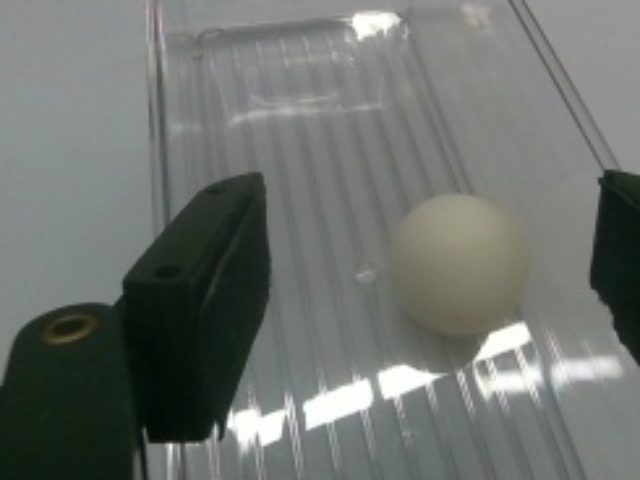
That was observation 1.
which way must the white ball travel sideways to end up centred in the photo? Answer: left
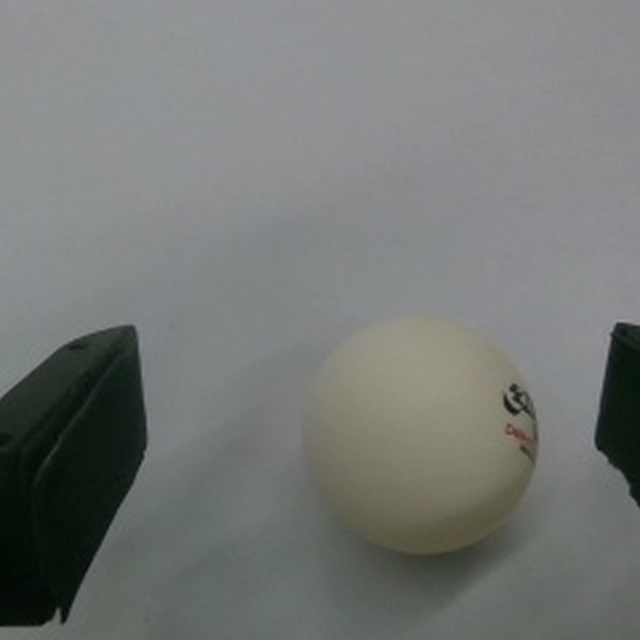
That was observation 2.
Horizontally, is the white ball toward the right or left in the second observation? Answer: right
